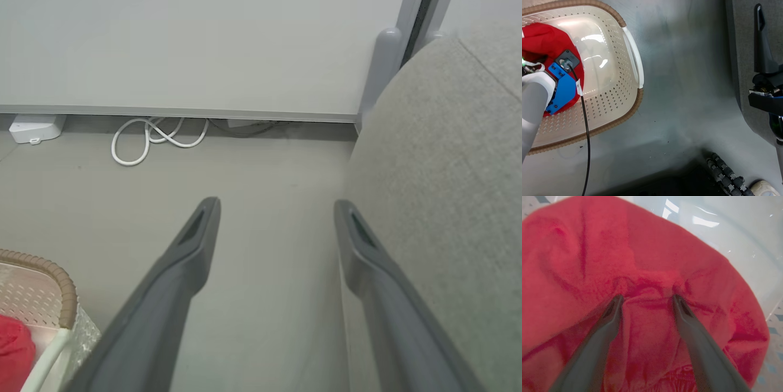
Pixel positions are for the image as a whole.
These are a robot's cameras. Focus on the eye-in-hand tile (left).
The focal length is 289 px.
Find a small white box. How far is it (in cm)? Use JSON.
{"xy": [36, 126], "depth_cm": 60.4}
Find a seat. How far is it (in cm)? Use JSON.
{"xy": [494, 189], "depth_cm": 11.4}
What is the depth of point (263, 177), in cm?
56.1
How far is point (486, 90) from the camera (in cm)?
14.3
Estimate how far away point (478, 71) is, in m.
0.154
